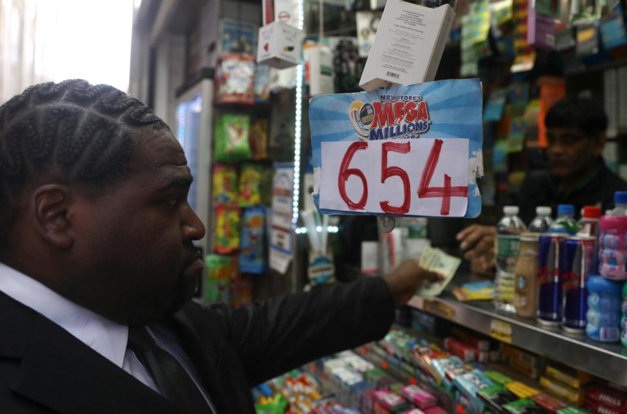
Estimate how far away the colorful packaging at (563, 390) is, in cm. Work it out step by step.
Edges: (539, 381), (582, 399)
Physical span: about 12.3 cm
Span in pixels = sqrt((582 - 539)^2 + (399 - 381)^2) = 47 px
Focal length: about 490 px
Distance = focal length * physical span / span in pixels = 490 * 12.3 / 47 = 128.2 cm
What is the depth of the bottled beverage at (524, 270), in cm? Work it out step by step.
Edges: (527, 232), (525, 317)
Physical span: about 23.4 cm
Span in pixels = sqrt((527 - 525)^2 + (317 - 232)^2) = 85 px
Distance = focal length * physical span / span in pixels = 490 * 23.4 / 85 = 134.9 cm
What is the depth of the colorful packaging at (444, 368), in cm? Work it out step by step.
Edges: (458, 357), (441, 384)
Physical span: about 9.5 cm
Span in pixels = sqrt((458 - 441)^2 + (384 - 357)^2) = 32 px
Distance = focal length * physical span / span in pixels = 490 * 9.5 / 32 = 145.5 cm
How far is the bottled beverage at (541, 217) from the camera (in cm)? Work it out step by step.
Edges: (547, 206), (536, 232)
Physical span: about 8.9 cm
Span in pixels = sqrt((547 - 536)^2 + (232 - 206)^2) = 28 px
Distance = focal length * physical span / span in pixels = 490 * 8.9 / 28 = 155.8 cm
